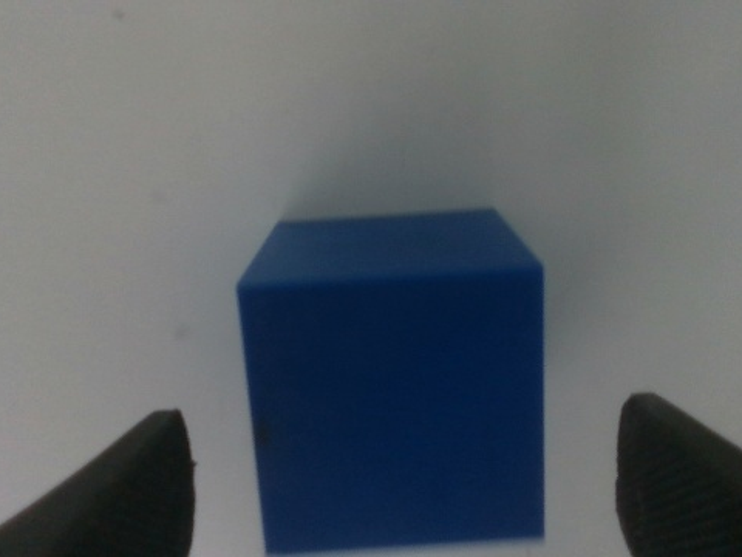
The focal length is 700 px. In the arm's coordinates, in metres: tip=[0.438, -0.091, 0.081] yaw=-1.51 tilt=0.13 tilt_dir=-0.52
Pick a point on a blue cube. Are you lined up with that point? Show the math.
Blue cube: pixel (396, 376)
Where the gripper would land: (405, 434)
Error right in the picture: about -0.001 m
Error up in the picture: about 0.011 m
Picture right, in the arm's axes = (cos(yaw), sin(yaw)) = (cos(-1.51), sin(-1.51)) = (0.061, -0.998)
Picture up, in the arm's axes = (-sin(yaw), cos(yaw)) = (0.998, 0.061)
Move = error right * picture right + error up * picture up = -0.001 * (0.061, -0.998) + 0.011 * (0.998, 0.061) = (0.011, 0.002) m
Target = tip + move = (0.438, -0.091) + (0.011, 0.002) = (0.449, -0.089) m
Distance to move = sqrt(0.011^2 + 0.002^2) = 0.011 m
Lined up (within 0.02 m)? 0.011 < 0.02, so yes
